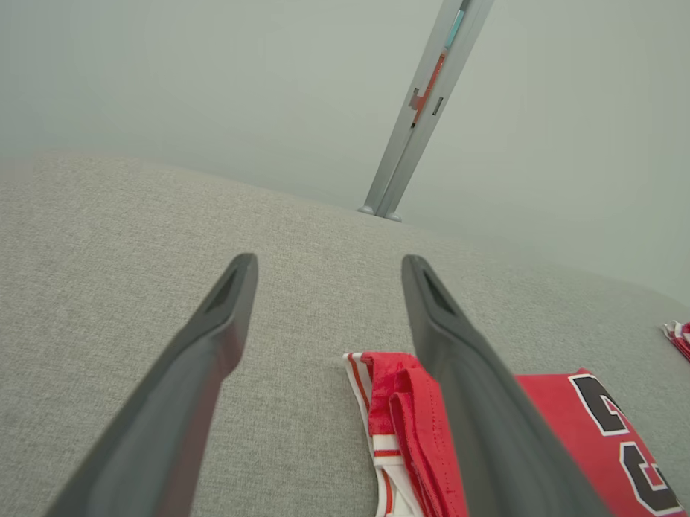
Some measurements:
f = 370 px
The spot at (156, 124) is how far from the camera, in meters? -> 0.673 meters.
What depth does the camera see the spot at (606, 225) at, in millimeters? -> 883 millimeters.
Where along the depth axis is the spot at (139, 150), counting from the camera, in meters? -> 0.698 meters.
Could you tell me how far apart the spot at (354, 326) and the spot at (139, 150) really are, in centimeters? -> 64.3 centimeters.
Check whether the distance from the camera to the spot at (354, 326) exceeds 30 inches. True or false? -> False.
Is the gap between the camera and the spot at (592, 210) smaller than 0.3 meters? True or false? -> False.
